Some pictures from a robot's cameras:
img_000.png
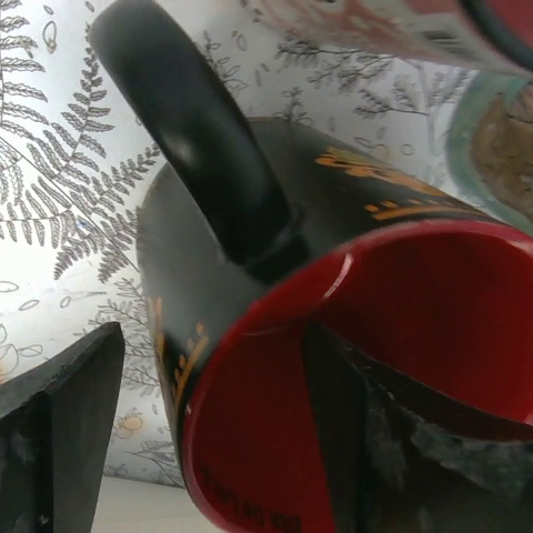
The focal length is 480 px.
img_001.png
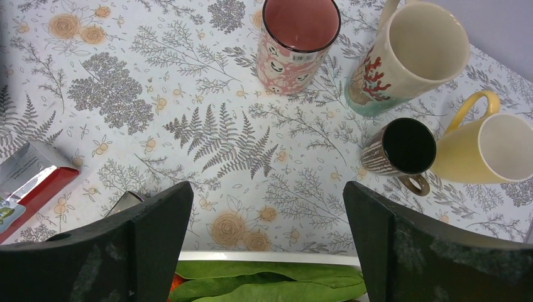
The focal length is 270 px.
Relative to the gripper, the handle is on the right.
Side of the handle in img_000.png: left.
